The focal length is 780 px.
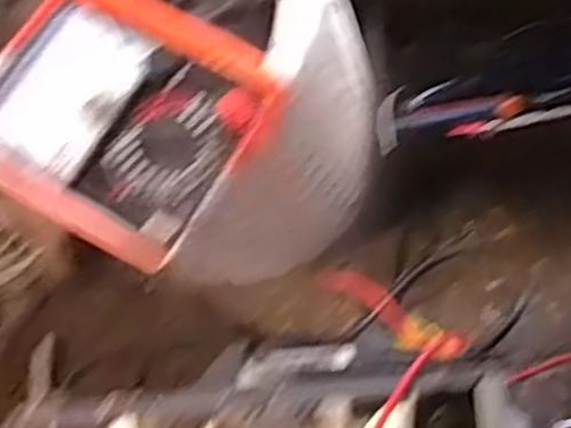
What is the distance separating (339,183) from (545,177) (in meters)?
0.21

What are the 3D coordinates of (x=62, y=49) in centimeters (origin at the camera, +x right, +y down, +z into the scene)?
(-13.3, -10.2, 50.6)

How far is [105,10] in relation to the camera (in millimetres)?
500

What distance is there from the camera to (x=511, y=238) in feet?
2.56

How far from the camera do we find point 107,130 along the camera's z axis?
18.77 inches

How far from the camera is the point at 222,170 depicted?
45.0 cm

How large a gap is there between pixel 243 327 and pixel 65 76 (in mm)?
429

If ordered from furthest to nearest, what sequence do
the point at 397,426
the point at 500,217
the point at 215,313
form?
the point at 215,313 → the point at 500,217 → the point at 397,426

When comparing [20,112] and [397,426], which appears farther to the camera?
[20,112]

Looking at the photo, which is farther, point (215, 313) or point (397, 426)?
point (215, 313)

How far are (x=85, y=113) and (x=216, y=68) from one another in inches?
3.17

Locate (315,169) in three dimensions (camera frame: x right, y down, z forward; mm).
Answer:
(24, -35, 611)

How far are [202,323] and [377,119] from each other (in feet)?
1.06

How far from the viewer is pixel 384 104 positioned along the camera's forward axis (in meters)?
0.71

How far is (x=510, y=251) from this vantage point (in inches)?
30.79

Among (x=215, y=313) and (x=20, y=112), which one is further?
(x=215, y=313)

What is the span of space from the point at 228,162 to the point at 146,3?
0.391ft

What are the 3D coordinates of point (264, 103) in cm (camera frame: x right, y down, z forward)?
(-1.1, -6.5, 46.3)

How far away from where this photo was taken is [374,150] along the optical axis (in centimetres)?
69.0

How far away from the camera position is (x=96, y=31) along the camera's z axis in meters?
0.50

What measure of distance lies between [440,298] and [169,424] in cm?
43.0

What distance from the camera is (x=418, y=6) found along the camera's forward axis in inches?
29.38

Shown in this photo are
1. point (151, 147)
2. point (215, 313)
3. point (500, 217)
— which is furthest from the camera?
point (215, 313)
